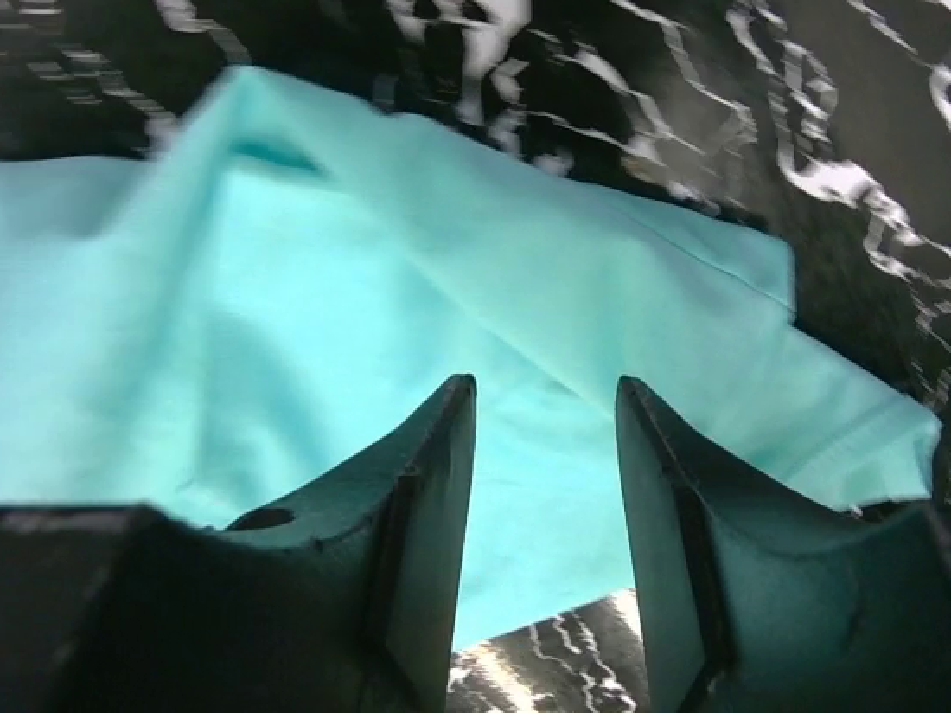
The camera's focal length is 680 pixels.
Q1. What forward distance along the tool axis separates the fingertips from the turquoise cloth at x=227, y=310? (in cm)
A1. Approximately 7.2 cm.

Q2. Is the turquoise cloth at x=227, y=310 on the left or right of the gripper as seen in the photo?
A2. Left!

